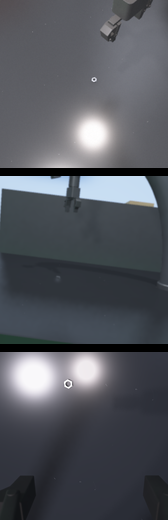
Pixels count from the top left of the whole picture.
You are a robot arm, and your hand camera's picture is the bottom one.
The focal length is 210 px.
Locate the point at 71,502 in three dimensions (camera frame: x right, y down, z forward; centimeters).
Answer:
(-2.6, 13.7, 42.3)

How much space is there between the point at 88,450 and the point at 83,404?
0.286 ft

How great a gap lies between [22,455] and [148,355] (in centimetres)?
28.2

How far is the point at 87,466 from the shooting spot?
0.39 m

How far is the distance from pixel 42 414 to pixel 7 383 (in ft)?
0.25

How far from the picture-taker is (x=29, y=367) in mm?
339

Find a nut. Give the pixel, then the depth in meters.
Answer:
(66, 385), 0.341 meters

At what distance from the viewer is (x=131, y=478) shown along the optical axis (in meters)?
0.40

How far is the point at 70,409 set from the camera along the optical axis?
0.36m

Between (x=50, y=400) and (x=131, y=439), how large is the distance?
0.16 metres

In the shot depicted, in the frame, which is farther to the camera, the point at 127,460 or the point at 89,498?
the point at 89,498

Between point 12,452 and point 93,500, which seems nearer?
point 12,452

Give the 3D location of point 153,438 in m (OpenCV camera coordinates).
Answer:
(0.127, 0.005, 0.370)

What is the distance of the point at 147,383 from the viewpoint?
0.34m

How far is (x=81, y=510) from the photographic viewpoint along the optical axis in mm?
429

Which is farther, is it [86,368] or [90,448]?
[90,448]

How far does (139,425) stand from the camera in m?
0.36

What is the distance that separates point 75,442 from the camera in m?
0.38
